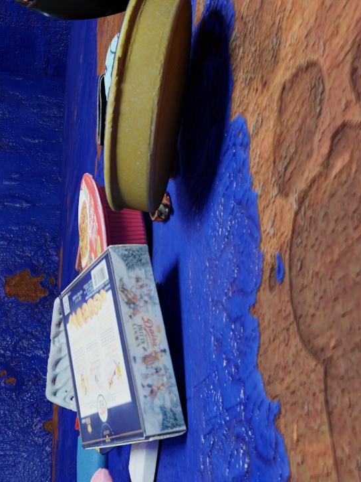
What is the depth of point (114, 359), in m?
0.619
